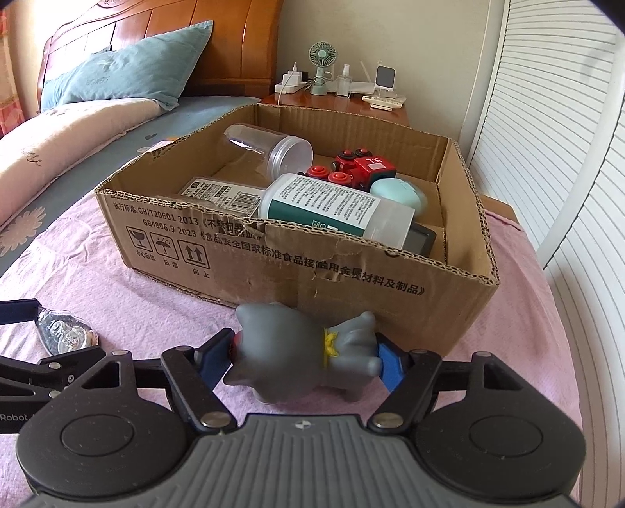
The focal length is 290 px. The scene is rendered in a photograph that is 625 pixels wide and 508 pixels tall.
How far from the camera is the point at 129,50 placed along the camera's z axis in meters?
0.742

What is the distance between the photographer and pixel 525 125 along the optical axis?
1.889 feet

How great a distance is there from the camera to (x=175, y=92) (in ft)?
2.615

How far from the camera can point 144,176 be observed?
0.666 ft

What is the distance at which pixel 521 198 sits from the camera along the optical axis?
0.610 meters

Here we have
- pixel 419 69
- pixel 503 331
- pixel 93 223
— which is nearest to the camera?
pixel 503 331

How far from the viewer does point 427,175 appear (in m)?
0.321

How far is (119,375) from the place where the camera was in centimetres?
6.8

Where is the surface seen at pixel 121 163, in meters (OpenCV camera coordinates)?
(-0.416, -0.242, 0.548)

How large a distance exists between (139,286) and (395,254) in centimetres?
18.7

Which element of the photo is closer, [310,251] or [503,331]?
[310,251]

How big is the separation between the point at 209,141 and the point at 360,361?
0.260 m

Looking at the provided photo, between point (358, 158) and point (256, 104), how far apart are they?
0.159 metres

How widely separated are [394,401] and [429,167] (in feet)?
1.056

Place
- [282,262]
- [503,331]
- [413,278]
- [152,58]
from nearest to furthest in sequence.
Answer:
[413,278]
[282,262]
[503,331]
[152,58]

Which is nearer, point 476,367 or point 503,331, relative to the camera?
point 476,367

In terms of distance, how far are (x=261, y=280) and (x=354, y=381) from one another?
74 millimetres

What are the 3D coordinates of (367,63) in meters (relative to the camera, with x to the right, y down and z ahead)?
(0.264, -0.818, 0.936)

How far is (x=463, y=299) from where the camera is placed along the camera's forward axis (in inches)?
4.83

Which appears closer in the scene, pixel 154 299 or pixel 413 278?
pixel 413 278

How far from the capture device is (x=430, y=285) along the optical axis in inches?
4.89

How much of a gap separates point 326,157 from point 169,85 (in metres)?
0.801

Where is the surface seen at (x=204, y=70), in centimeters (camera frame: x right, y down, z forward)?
(-38.8, -78.3, 91.3)
